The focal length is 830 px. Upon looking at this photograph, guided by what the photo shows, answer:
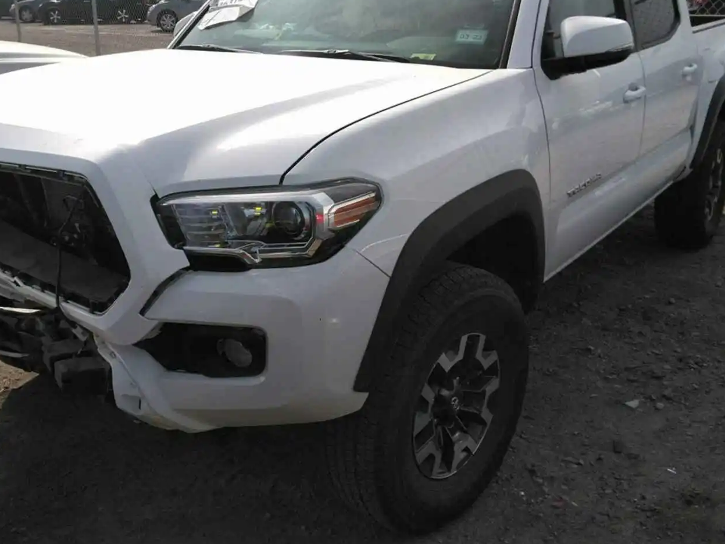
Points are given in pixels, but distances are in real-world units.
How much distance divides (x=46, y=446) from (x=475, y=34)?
7.27 feet

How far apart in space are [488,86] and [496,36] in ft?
1.25

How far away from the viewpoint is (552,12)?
10.5ft

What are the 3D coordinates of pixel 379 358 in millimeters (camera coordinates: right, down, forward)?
(43, 228, 2206)

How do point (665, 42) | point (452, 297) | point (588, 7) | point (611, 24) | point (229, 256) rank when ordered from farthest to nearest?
point (665, 42) → point (588, 7) → point (611, 24) → point (452, 297) → point (229, 256)

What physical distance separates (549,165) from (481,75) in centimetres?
44

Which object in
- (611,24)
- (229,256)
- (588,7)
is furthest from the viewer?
(588,7)

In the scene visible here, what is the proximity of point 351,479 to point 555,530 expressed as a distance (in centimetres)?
80

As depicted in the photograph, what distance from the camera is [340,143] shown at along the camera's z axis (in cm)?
214

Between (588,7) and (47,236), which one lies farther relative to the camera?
(588,7)

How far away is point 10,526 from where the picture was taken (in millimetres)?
2654

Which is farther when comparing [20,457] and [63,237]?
[20,457]

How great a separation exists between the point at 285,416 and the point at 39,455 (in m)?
1.36

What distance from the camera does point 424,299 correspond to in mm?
2388

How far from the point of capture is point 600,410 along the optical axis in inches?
136

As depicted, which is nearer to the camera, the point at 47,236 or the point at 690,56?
the point at 47,236

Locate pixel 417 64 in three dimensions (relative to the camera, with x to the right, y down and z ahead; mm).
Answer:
(194, -732, 2921)

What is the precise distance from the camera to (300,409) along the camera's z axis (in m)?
2.13

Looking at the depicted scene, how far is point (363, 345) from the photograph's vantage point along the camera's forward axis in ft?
7.04

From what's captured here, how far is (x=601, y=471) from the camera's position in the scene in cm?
306

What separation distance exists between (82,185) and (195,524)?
4.09ft

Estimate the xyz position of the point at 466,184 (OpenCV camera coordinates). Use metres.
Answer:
(0.31, -0.26, 2.47)

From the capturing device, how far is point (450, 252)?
2418mm
